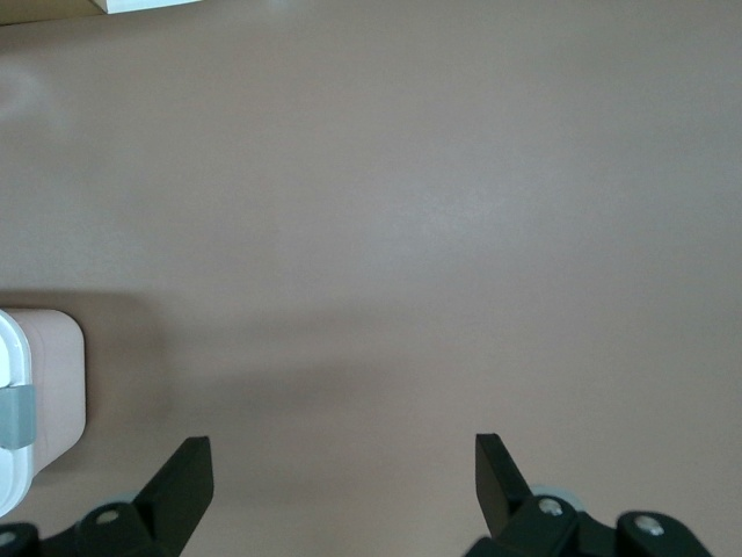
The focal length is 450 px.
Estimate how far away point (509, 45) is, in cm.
57.6
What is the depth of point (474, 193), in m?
0.588
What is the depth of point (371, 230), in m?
0.595
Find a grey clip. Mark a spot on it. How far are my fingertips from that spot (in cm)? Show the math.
Where the fingertips would meet: pixel (344, 443), depth ≈ 16.4 cm
Grey clip: pixel (16, 399), depth ≈ 46.7 cm
Forward = object depth − fingertip depth = 46.7 − 16.4 = 30.3 cm
Right of the fingertips ≈ -36.4 cm
Down from the fingertips ≈ 6.6 cm
Distance = √(forward² + right² + down²) = √(30.3² + (-36.4)² + 6.6²) = 47.8 cm
